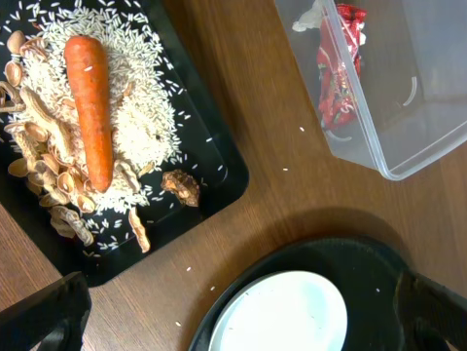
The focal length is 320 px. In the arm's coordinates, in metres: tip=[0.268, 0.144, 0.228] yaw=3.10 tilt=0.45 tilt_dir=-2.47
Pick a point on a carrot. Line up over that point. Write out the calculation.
Carrot: pixel (85, 53)
Spot straight below the gripper: (162, 172)
Error right in the picture ≈ -0.060 m
Error up in the picture ≈ 0.103 m
Picture right, in the arm's axes = (cos(yaw), sin(yaw)) = (cos(3.10), sin(3.10)) = (-0.999, 0.042)
Picture up, in the arm's axes = (-sin(yaw), cos(yaw)) = (-0.042, -0.999)
Move = error right × picture right + error up × picture up = -0.060 × (-0.999, 0.042) + 0.103 × (-0.042, -0.999) = (0.056, -0.105) m
Goal = tip + move = (0.268, 0.144) + (0.056, -0.105) = (0.324, 0.039) m
Length of the move = √(0.056² + (-0.105)²) = 0.119 m
Already lined up (within 0.02 m)? 0.119 ≥ 0.02, so no
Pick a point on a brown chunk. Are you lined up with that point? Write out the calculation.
Brown chunk: pixel (180, 184)
Spot straight below the gripper: (162, 172)
Error right in the picture ≈ 0.015 m
Error up in the picture ≈ -0.010 m
Picture right, in the arm's axes = (cos(yaw), sin(yaw)) = (cos(3.10), sin(3.10)) = (-0.999, 0.042)
Picture up, in the arm's axes = (-sin(yaw), cos(yaw)) = (-0.042, -0.999)
Move = error right × picture right + error up × picture up = 0.015 × (-0.999, 0.042) + (-0.010) × (-0.042, -0.999) = (-0.015, 0.011) m
Goal = tip + move = (0.268, 0.144) + (-0.015, 0.011) = (0.253, 0.155) m
Length of the move = √((-0.015)² + 0.011²) = 0.019 m
Lined up (within 0.02 m)? 0.019 < 0.02, so yes
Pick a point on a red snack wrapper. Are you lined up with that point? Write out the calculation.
Red snack wrapper: pixel (336, 106)
Spot straight below the gripper: (162, 172)
Error right in the picture ≈ 0.165 m
Error up in the picture ≈ 0.066 m
Picture right, in the arm's axes = (cos(yaw), sin(yaw)) = (cos(3.10), sin(3.10)) = (-0.999, 0.042)
Picture up, in the arm's axes = (-sin(yaw), cos(yaw)) = (-0.042, -0.999)
Move = error right × picture right + error up × picture up = 0.165 × (-0.999, 0.042) + 0.066 × (-0.042, -0.999) = (-0.168, -0.059) m
Goal = tip + move = (0.268, 0.144) + (-0.168, -0.059) = (0.100, 0.085) m
Length of the move = √((-0.168)² + (-0.059)²) = 0.178 m
Lined up (within 0.02 m)? 0.178 ≥ 0.02, so no
